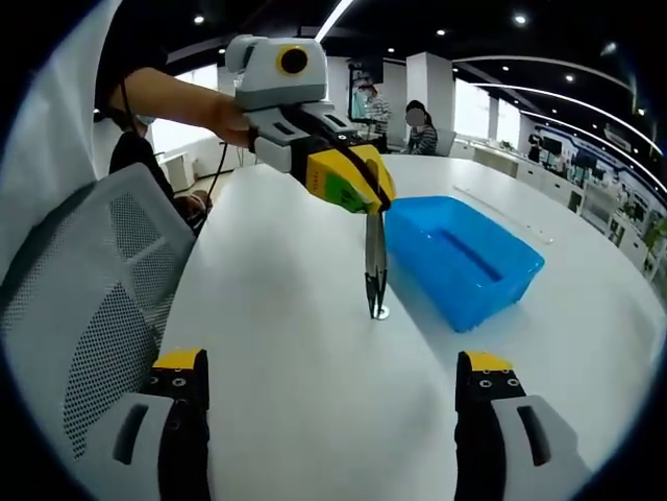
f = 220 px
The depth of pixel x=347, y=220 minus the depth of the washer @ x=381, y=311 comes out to 0.14m.
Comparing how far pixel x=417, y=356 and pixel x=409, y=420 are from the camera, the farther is pixel x=417, y=356.
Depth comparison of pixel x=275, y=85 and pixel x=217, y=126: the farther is pixel x=217, y=126.
